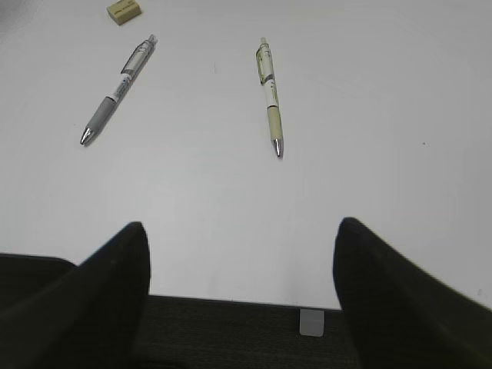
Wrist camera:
The left/right gap between the gripper fingers and the pen located at (135, 63) measures 11 cm to the left.
The axial distance from the jaws to the pen located at (135, 63) is 31 cm.
